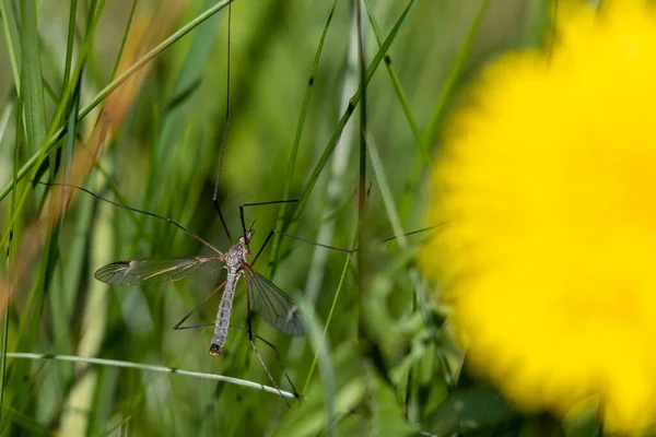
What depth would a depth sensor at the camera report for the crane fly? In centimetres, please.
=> 19.4 cm
